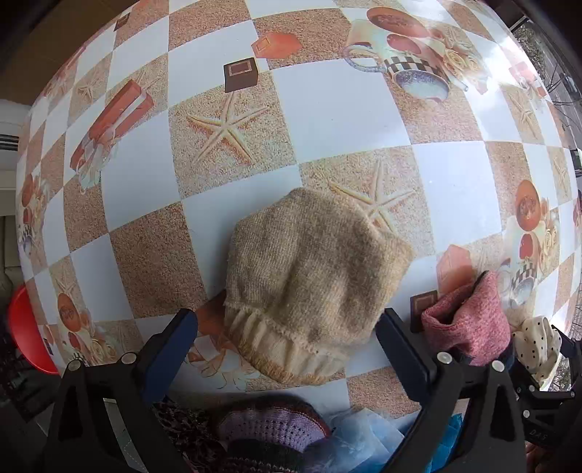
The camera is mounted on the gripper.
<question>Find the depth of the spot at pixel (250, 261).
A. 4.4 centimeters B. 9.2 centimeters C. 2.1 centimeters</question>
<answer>B</answer>
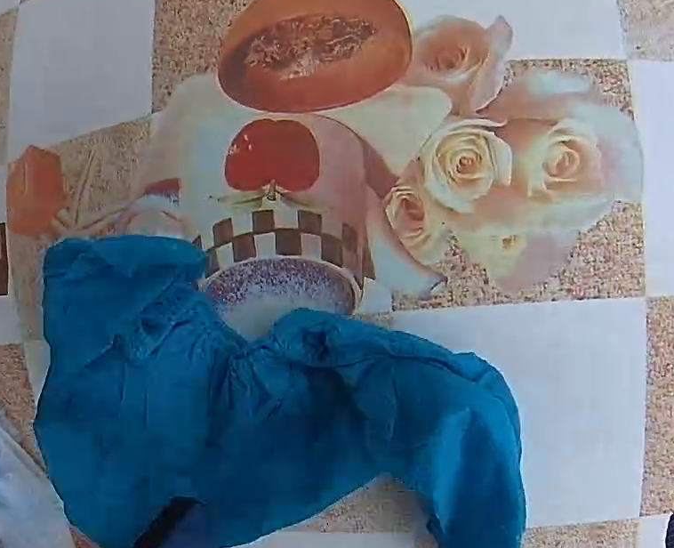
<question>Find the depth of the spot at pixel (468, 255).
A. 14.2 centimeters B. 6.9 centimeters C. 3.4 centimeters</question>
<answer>A</answer>
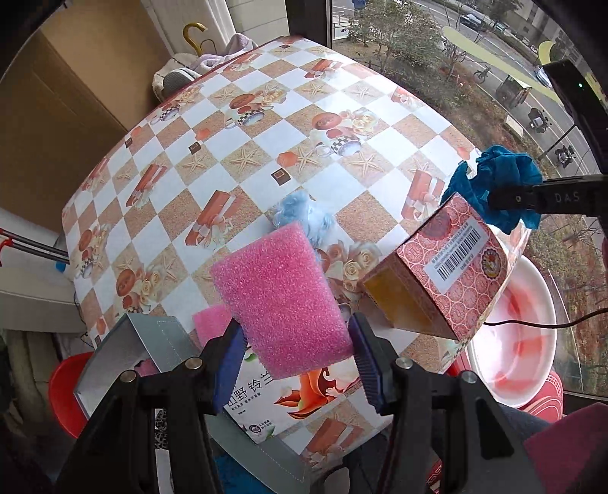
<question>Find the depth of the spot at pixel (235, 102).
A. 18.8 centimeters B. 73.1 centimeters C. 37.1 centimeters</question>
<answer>C</answer>
